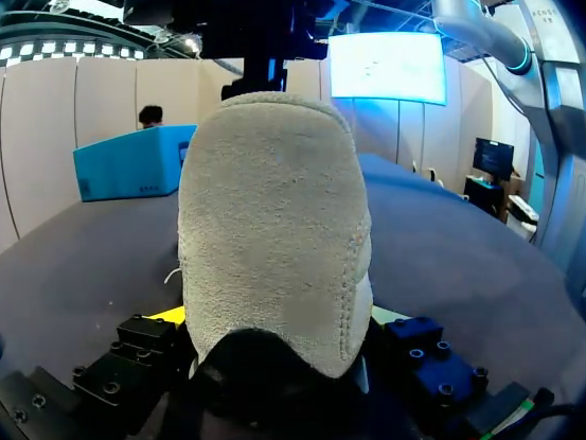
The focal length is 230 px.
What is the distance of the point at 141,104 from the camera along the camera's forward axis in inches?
71.17

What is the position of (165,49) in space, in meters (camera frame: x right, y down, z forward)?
(-2.890, -4.010, 3.447)

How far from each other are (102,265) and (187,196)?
20.1cm

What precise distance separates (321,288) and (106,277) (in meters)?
0.21

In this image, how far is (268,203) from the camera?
73mm

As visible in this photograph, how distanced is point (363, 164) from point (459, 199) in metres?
0.36

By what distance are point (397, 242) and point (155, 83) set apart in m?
2.78

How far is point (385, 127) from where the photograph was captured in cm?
196.2

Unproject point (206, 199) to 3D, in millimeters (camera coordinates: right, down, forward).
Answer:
(-30, -7, 75)

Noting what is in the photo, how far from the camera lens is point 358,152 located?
2134 mm

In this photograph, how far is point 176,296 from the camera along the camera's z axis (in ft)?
0.50

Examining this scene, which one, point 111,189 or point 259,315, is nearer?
point 259,315

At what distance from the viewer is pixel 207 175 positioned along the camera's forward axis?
0.243 feet

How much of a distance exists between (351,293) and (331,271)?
0.041ft

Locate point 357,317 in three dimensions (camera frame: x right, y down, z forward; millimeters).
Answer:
(26, 38, 80)

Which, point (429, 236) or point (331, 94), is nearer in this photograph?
point (429, 236)

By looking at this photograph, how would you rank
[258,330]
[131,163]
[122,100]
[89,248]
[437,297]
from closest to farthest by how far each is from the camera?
[258,330], [437,297], [89,248], [131,163], [122,100]

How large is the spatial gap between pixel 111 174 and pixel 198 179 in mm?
475

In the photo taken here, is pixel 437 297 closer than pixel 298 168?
No

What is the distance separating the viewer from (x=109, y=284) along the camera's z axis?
14.9 cm

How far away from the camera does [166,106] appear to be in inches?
80.64

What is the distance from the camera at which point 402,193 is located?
415 millimetres

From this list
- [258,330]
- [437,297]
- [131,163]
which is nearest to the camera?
[258,330]
